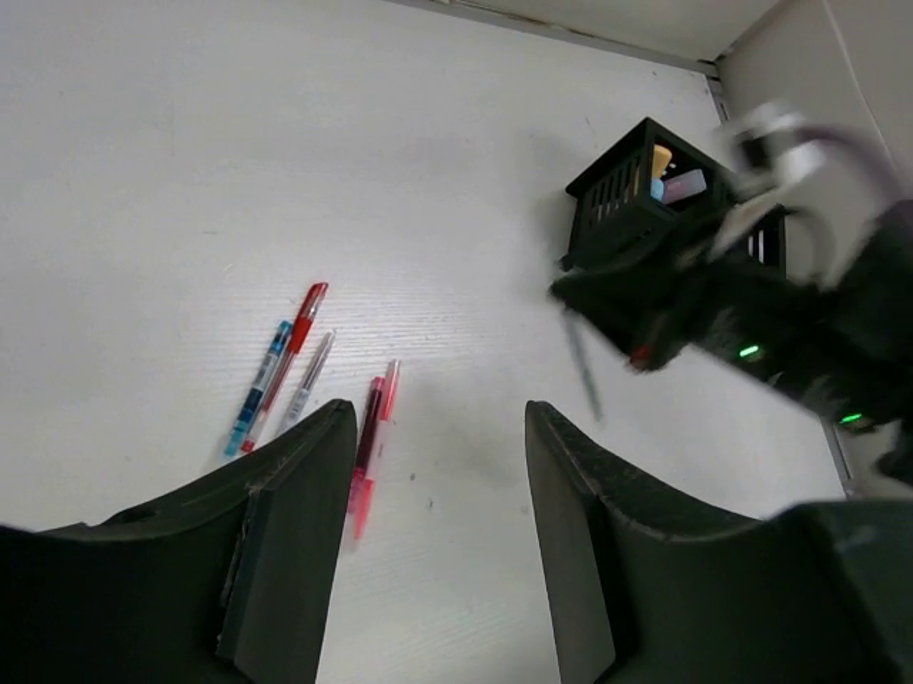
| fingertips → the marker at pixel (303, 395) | 0.303 metres. |
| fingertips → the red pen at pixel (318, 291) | 0.332 metres. |
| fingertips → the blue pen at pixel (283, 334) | 0.315 metres. |
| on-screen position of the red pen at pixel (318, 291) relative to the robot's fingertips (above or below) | Above. |
